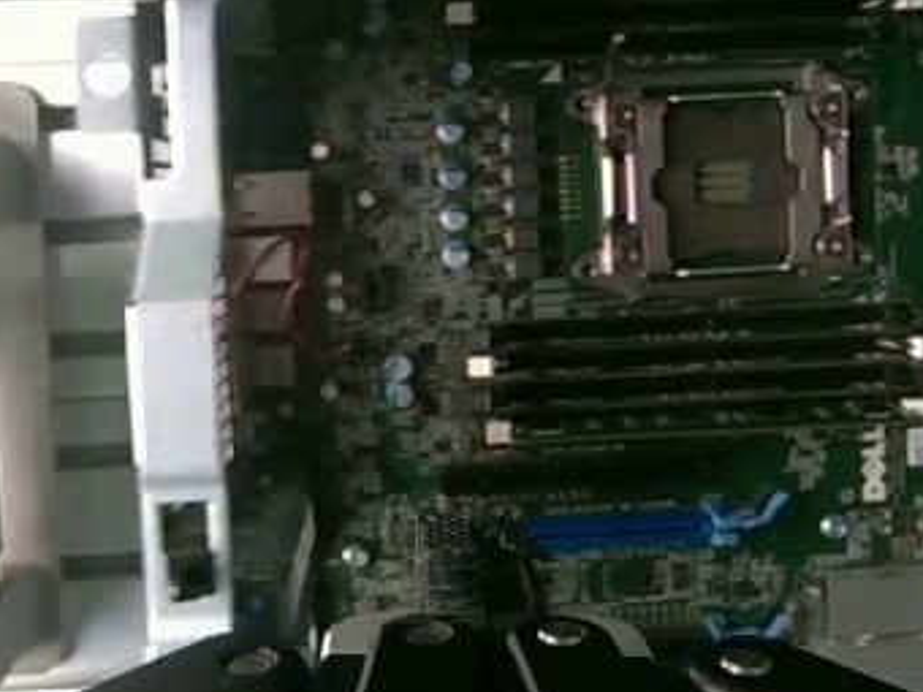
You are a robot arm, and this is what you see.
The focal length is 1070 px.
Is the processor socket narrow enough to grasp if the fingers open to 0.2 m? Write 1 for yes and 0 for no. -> 1
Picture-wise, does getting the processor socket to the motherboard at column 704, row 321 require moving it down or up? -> down
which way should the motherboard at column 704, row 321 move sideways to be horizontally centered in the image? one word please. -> left
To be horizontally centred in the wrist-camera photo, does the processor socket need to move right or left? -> left
